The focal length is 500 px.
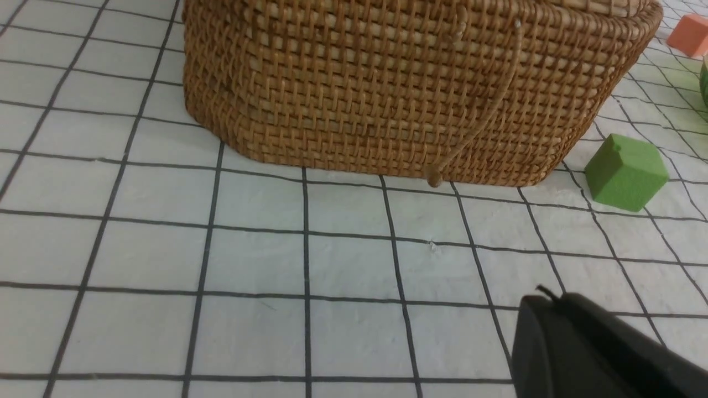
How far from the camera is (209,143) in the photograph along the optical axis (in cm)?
30.2

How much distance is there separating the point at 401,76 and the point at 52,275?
0.186 meters

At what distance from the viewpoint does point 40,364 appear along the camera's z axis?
0.631 ft

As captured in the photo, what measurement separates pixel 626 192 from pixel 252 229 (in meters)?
0.251

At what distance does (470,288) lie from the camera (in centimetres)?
27.2

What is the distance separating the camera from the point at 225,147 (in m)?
0.302

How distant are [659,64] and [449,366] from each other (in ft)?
1.730

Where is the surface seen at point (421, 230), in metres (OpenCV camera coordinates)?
(0.037, 0.015, 0.294)

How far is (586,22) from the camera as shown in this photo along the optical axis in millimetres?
244

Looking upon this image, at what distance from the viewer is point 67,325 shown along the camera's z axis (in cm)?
20.6

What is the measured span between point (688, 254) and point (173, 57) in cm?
38.2

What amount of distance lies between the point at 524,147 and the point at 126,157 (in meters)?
0.228

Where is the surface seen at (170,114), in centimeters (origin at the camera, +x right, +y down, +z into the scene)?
(-11.7, -5.7, 31.2)

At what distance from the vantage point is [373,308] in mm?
247

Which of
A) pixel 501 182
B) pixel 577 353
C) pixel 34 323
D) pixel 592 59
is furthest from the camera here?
pixel 501 182

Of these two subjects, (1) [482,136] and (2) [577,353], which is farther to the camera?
(1) [482,136]

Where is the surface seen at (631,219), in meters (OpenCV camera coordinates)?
(0.193, 0.010, 0.354)

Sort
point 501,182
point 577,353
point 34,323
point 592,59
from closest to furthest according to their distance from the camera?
point 577,353, point 34,323, point 592,59, point 501,182

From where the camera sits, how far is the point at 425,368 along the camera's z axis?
0.755 ft

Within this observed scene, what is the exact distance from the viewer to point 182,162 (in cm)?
28.6

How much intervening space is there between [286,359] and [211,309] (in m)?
0.041

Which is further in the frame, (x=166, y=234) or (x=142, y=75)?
(x=142, y=75)

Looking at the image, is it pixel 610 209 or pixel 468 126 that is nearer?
pixel 468 126
